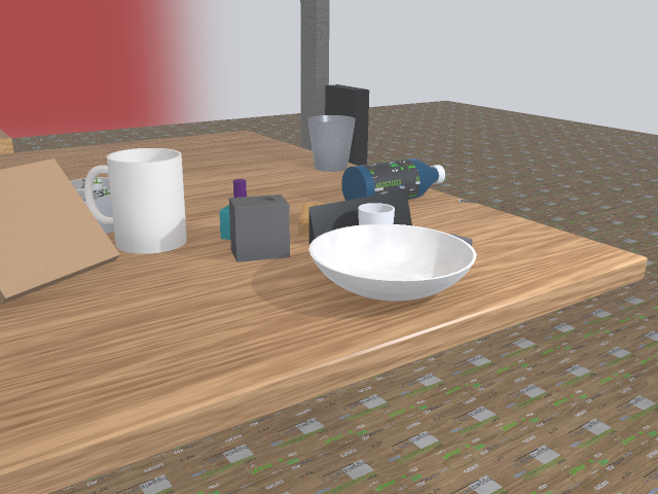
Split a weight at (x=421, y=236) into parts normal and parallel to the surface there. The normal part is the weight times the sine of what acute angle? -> 31°
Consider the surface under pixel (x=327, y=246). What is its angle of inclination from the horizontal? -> 56°
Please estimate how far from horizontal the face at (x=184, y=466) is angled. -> 0°
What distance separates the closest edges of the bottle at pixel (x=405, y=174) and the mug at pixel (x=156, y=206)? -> 0.26 m
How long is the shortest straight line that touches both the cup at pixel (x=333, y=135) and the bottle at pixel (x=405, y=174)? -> 0.17 m
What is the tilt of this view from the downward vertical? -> 70°
